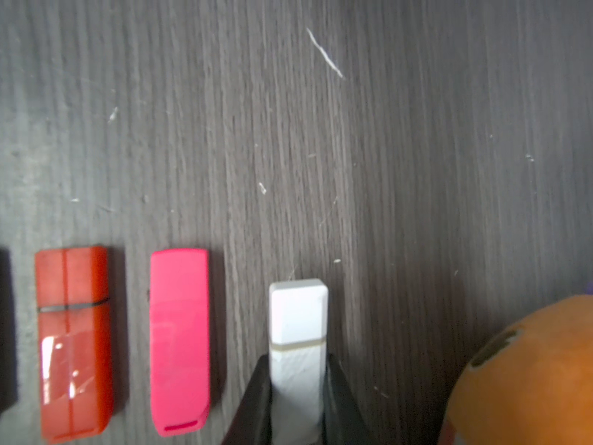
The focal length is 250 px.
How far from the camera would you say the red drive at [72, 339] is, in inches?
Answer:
3.1 in from the camera.
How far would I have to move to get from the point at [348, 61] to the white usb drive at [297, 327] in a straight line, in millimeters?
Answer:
Looks like 106 mm.
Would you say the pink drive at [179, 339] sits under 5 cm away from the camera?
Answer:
no
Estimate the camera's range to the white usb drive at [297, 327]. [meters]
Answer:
The camera is 0.075 m from the white usb drive at [297, 327].
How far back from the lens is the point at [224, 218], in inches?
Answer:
3.8 in from the camera.
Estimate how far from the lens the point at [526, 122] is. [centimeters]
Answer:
Approximately 13.7 cm.
